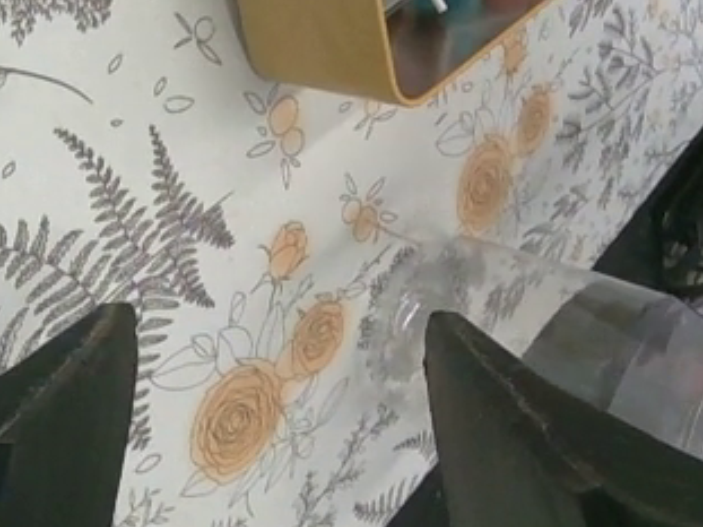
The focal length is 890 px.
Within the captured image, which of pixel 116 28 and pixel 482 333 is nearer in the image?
pixel 482 333

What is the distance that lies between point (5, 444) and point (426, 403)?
302mm

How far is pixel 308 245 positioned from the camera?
289mm

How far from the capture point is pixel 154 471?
26.3 centimetres

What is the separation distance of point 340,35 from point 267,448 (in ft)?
0.490

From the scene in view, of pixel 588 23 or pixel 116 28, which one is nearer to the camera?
pixel 116 28

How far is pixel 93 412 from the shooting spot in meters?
0.118

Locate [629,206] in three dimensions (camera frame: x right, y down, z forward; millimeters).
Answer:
(152, -31, 497)

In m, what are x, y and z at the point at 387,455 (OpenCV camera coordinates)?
(0.014, 0.078, 0.366)

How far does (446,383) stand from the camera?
0.131m

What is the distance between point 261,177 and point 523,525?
0.606 feet

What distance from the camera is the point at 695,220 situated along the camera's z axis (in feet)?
1.877

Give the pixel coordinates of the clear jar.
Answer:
(647,374)

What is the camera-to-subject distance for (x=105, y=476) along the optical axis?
0.126 m

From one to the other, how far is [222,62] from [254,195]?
1.69 inches

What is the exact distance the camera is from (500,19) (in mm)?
259

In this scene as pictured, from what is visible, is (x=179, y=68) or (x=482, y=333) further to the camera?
(x=179, y=68)

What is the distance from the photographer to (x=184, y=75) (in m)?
0.230
